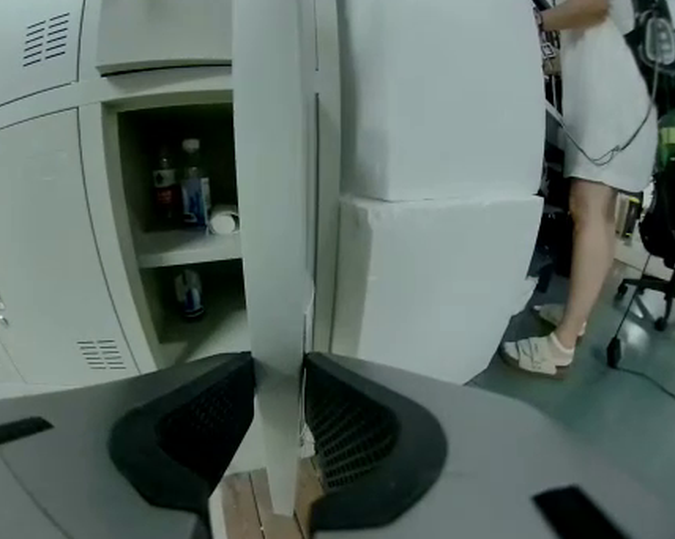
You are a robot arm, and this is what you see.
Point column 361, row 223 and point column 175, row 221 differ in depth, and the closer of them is point column 361, row 223.
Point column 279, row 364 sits 105 mm from the camera.
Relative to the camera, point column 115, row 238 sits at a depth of 204 mm.
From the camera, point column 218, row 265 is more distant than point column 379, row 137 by 355 mm.
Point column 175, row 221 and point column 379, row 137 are 443 mm apart.
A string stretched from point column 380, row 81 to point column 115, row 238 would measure 379 mm.
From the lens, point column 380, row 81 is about 241 mm away.
